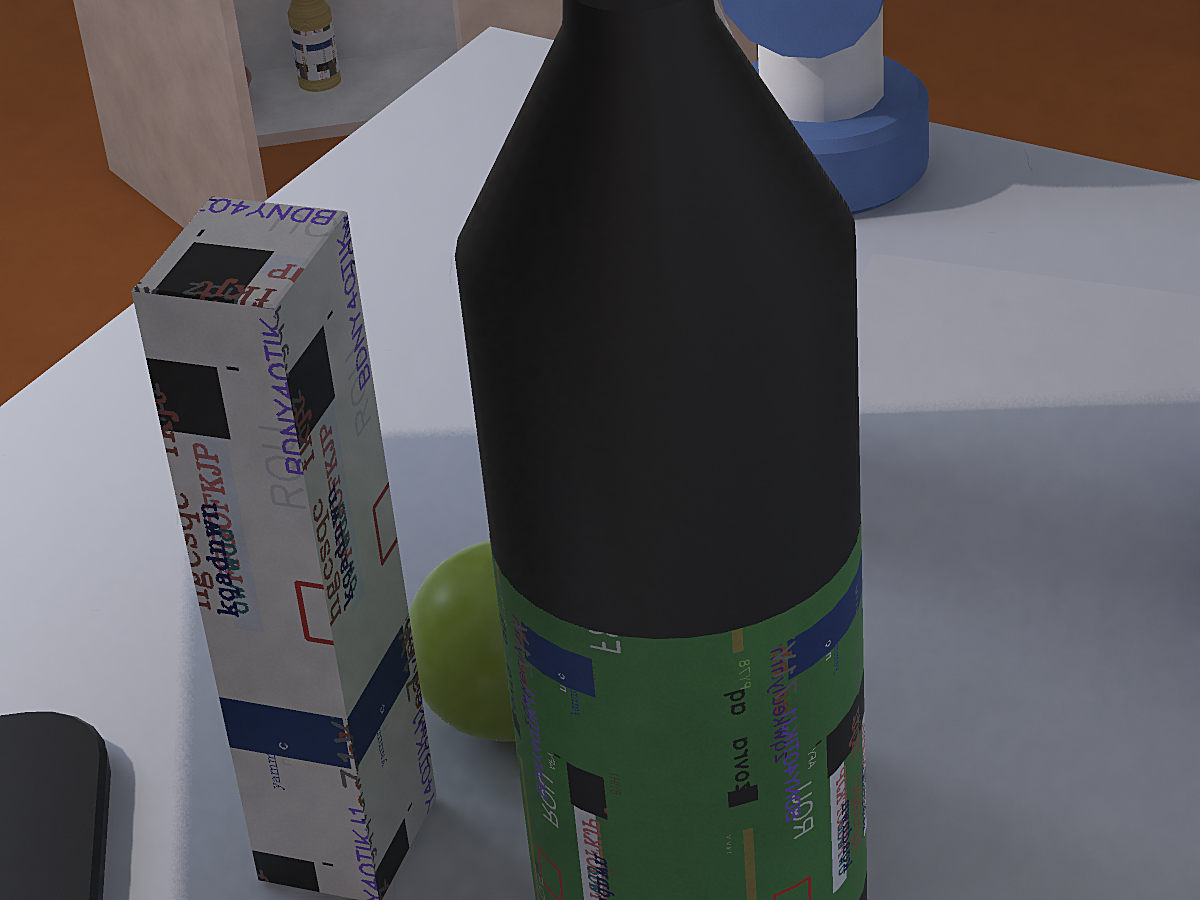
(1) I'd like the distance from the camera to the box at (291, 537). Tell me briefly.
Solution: 65.0 centimeters, roughly.
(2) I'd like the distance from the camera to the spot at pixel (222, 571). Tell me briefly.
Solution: 66.5 centimeters, roughly.
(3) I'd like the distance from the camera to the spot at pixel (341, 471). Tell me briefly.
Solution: 65.8 centimeters, roughly.
